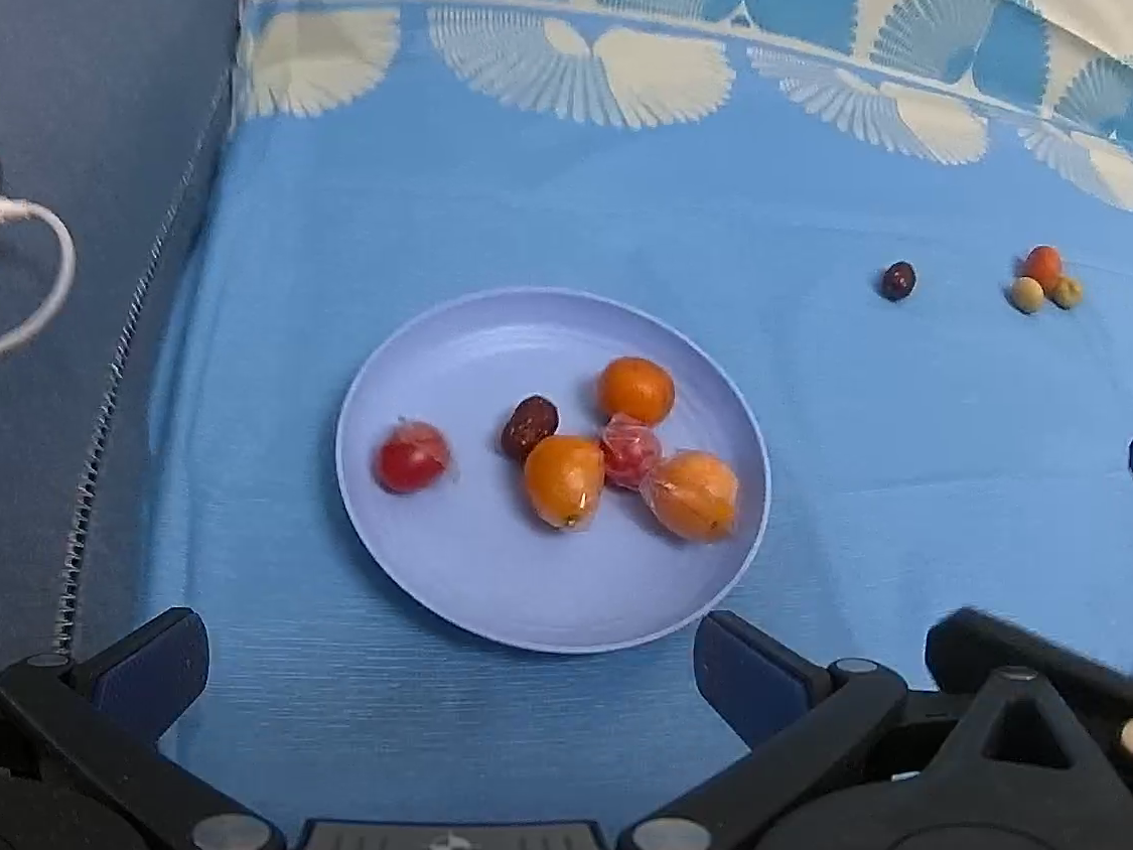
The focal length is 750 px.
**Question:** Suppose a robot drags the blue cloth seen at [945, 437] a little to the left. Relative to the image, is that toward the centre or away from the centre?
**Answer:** toward the centre

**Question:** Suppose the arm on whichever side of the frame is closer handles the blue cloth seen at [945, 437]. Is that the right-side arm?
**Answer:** yes

